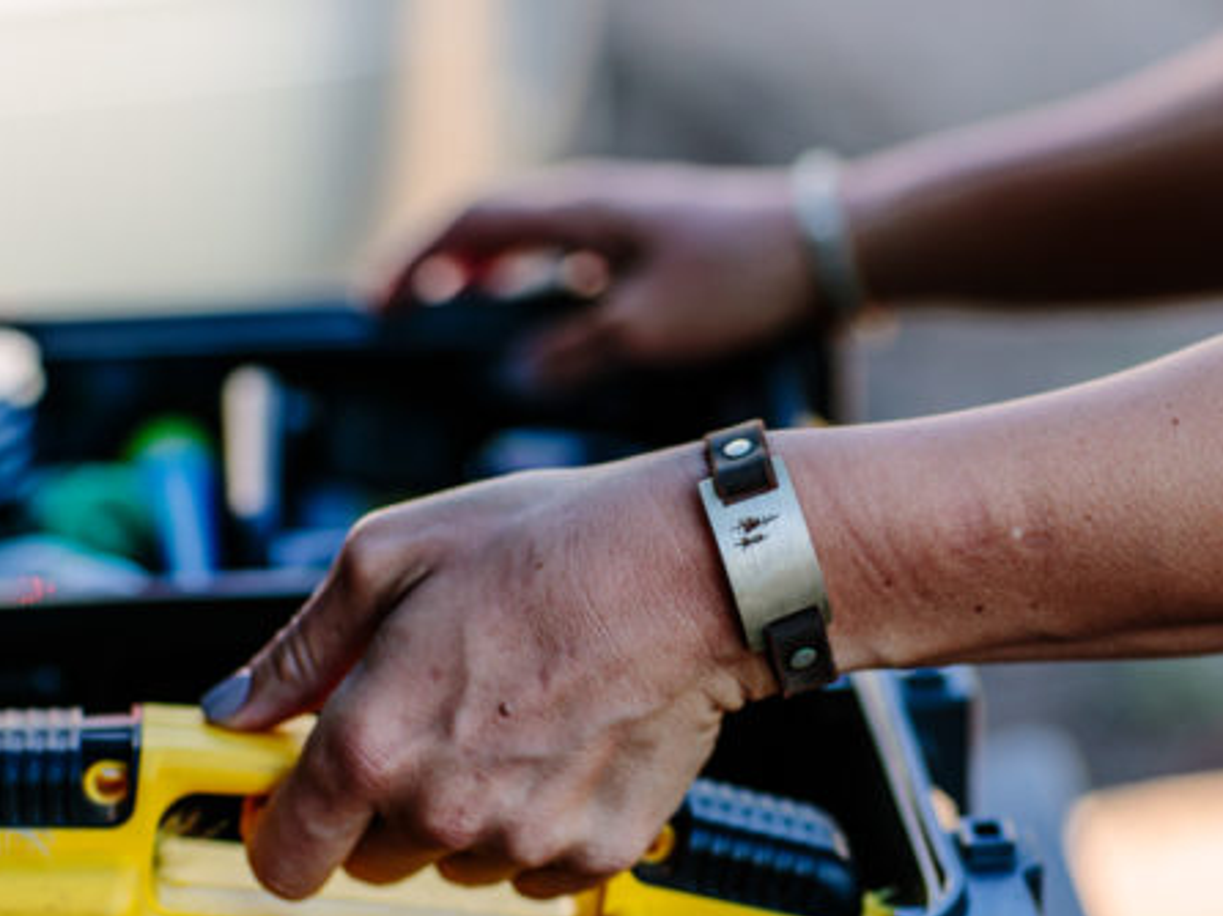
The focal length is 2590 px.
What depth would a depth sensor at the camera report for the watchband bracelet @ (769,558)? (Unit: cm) 54.3 cm
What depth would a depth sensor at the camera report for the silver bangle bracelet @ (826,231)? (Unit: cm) 89.0 cm
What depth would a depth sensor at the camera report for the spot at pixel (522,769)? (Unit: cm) 55.3 cm
